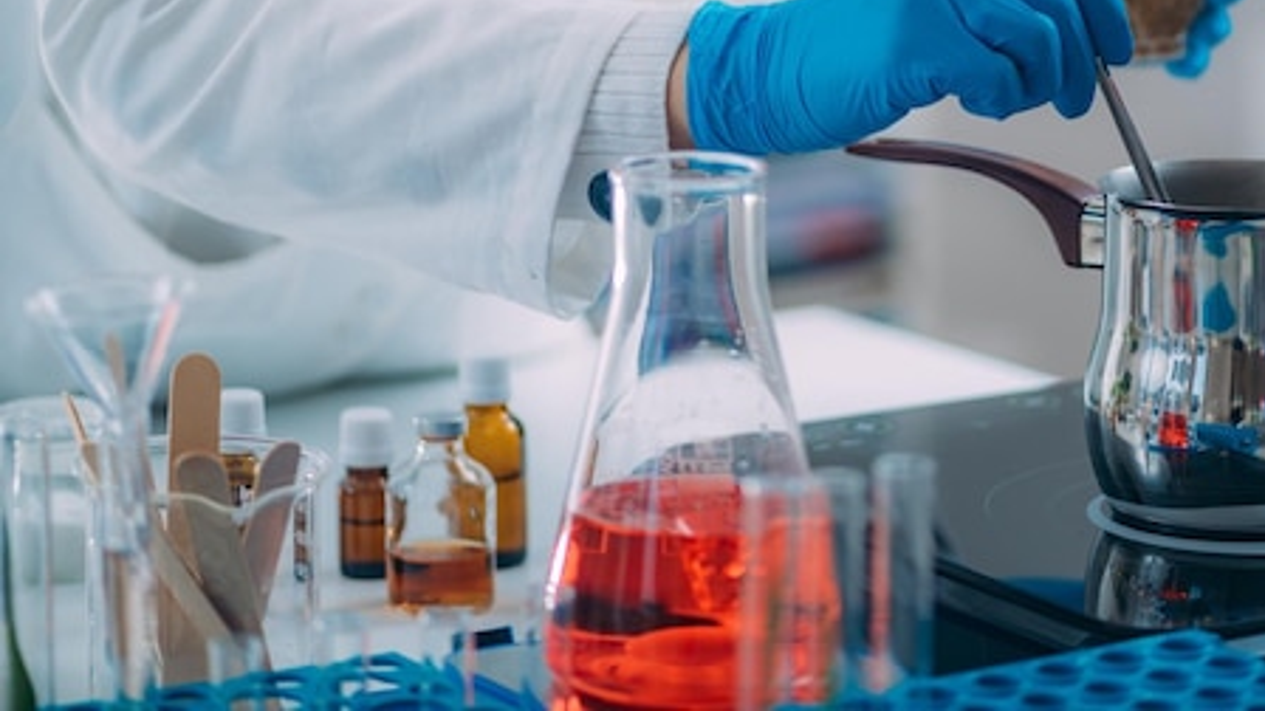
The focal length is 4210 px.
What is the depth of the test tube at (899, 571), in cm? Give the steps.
Opposite edges: (902, 452), (896, 684)
True size ≈ 6.3 cm
Size in the image = √((902 - 896)² + (684 - 452)²) = 232 px
Depth = focal length × true size / size in the image = 4210 × 6.3 / 232 = 114.3 cm
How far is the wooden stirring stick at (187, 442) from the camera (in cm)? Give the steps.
Opposite edges: (202, 354), (189, 680)
True size ≈ 9.8 cm
Size in the image = √((202 - 189)² + (680 - 354)²) = 326 px
Depth = focal length × true size / size in the image = 4210 × 9.8 / 326 = 126.6 cm
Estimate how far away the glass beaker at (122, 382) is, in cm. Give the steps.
Opposite edges: (103, 275), (103, 694)
True size ≈ 11.7 cm
Size in the image = 694 - 275 = 419 px
Depth = focal length × true size / size in the image = 4210 × 11.7 / 419 = 117.6 cm
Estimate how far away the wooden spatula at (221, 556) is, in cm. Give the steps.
Opposite edges: (186, 456), (238, 636)
True size ≈ 5.5 cm
Size in the image = √((238 - 186)² + (636 - 456)²) = 187 px
Depth = focal length × true size / size in the image = 4210 × 5.5 / 187 = 123.8 cm
